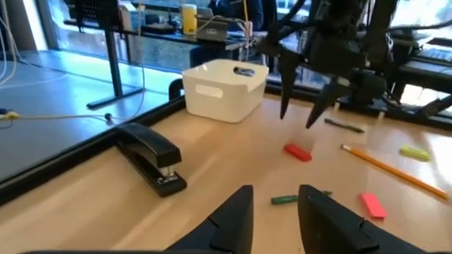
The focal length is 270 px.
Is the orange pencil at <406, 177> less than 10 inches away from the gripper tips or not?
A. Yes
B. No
B.

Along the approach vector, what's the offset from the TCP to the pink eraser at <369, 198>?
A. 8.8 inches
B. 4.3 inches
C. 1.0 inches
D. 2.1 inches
A.

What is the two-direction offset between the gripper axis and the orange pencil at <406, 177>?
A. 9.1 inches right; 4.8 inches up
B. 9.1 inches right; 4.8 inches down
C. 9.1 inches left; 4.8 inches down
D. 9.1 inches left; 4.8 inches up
B.

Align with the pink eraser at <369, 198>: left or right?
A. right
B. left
A.

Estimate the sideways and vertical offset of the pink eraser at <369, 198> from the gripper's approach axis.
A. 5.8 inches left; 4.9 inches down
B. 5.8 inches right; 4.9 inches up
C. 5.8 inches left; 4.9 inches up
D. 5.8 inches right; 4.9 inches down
D.

